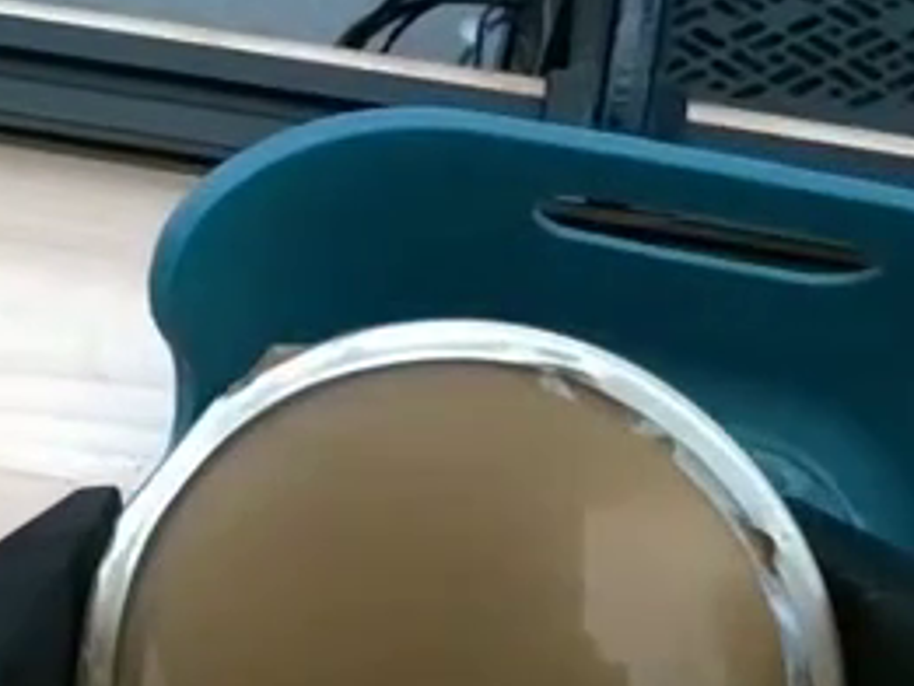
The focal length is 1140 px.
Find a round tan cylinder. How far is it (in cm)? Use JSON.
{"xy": [460, 652], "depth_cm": 8.3}
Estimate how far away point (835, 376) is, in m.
0.186
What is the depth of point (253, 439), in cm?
8.7
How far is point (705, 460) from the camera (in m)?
0.086
